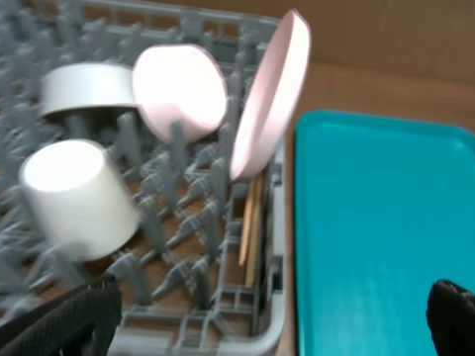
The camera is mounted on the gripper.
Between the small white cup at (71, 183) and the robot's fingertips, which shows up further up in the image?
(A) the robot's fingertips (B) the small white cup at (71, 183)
B
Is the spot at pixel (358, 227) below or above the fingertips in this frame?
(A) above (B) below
A
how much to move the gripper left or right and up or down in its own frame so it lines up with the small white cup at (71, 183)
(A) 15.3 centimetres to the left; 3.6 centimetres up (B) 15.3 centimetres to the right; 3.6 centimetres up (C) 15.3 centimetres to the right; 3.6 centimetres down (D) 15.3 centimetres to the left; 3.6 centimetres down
D
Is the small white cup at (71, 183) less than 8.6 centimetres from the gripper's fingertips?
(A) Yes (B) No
B
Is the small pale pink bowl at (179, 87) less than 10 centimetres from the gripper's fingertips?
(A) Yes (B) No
B
